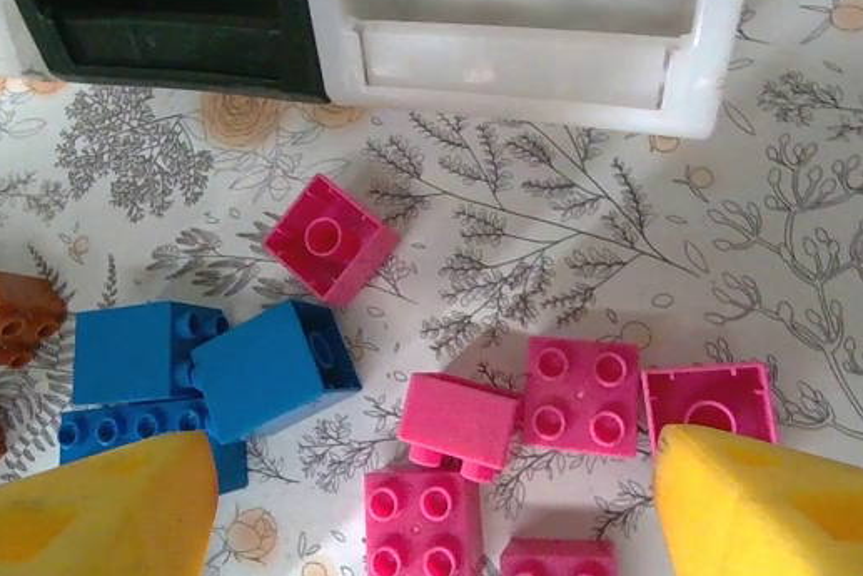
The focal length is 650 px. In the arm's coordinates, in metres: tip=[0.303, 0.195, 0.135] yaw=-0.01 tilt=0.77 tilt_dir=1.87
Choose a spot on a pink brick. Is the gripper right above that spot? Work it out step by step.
Pink brick: pixel (580, 399)
Where the gripper would land: (530, 433)
Gap right in the picture ~ 0.014 m
Gap up in the picture ~ 0.008 m
Picture right, in the arm's axes = (cos(yaw), sin(yaw)) = (cos(-0.01), sin(-0.01)) = (1.000, -0.010)
Picture up, in the arm's axes = (-sin(yaw), cos(yaw)) = (0.010, 1.000)
Move = gap right * picture right + gap up * picture up = 0.014 * (1.000, -0.010) + 0.008 * (0.010, 1.000) = (0.014, 0.008) m
Target = tip + move = (0.303, 0.195) + (0.014, 0.008) = (0.317, 0.203) m
Distance to move = sqrt(0.014**2 + 0.008**2) = 0.016 m
Lined up (within 0.02 m)? 0.016 < 0.02, so yes
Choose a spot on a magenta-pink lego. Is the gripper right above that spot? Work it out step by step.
Magenta-pink lego: pixel (328, 239)
Where the gripper would land: (530, 433)
Gap right in the picture ~ -0.063 m
Gap up in the picture ~ 0.061 m
Picture right, in the arm's axes = (cos(yaw), sin(yaw)) = (cos(-0.01), sin(-0.01)) = (1.000, -0.010)
Picture up, in the arm's axes = (-sin(yaw), cos(yaw)) = (0.010, 1.000)
Move = gap right * picture right + gap up * picture up = -0.063 * (1.000, -0.010) + 0.061 * (0.010, 1.000) = (-0.062, 0.062) m
Target = tip + move = (0.303, 0.195) + (-0.062, 0.062) = (0.241, 0.257) m
Distance to move = sqrt((-0.062)**2 + 0.062**2) = 0.088 m
Lined up (within 0.02 m)? 0.088 >= 0.02, so no
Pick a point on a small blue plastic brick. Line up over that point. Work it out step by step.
Small blue plastic brick: pixel (131, 349)
Where the gripper would land: (530, 433)
Gap right in the picture ~ -0.128 m
Gap up in the picture ~ 0.027 m
Picture right, in the arm's axes = (cos(yaw), sin(yaw)) = (cos(-0.01), sin(-0.01)) = (1.000, -0.010)
Picture up, in the arm's axes = (-sin(yaw), cos(yaw)) = (0.010, 1.000)
Move = gap right * picture right + gap up * picture up = -0.128 * (1.000, -0.010) + 0.027 * (0.010, 1.000) = (-0.128, 0.028) m
Target = tip + move = (0.303, 0.195) + (-0.128, 0.028) = (0.175, 0.223) m
Distance to move = sqrt((-0.128)**2 + 0.028**2) = 0.131 m
Already lined up (within 0.02 m)? 0.131 >= 0.02, so no
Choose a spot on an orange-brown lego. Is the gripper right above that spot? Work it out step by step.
Orange-brown lego: pixel (0, 314)
Where the gripper would land: (530, 433)
Gap right in the picture ~ -0.189 m
Gap up in the picture ~ 0.042 m
Picture right, in the arm's axes = (cos(yaw), sin(yaw)) = (cos(-0.01), sin(-0.01)) = (1.000, -0.010)
Picture up, in the arm's axes = (-sin(yaw), cos(yaw)) = (0.010, 1.000)
Move = gap right * picture right + gap up * picture up = -0.189 * (1.000, -0.010) + 0.042 * (0.010, 1.000) = (-0.189, 0.044) m
Target = tip + move = (0.303, 0.195) + (-0.189, 0.044) = (0.114, 0.239) m
Distance to move = sqrt((-0.189)**2 + 0.044**2) = 0.194 m
Lined up (within 0.02 m)? 0.194 >= 0.02, so no
